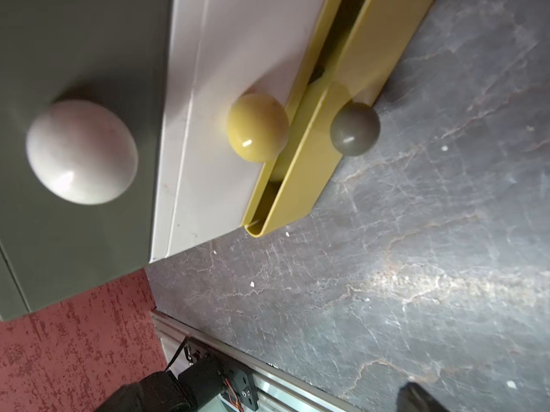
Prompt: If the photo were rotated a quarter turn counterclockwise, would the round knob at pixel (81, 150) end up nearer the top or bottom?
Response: Bottom.

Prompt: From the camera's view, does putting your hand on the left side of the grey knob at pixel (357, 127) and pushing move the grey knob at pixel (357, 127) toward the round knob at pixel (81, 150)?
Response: No.

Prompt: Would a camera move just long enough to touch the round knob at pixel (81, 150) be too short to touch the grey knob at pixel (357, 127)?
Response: Yes.

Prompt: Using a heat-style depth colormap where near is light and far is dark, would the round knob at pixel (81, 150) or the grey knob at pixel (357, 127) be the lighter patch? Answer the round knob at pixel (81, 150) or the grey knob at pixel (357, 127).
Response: The round knob.

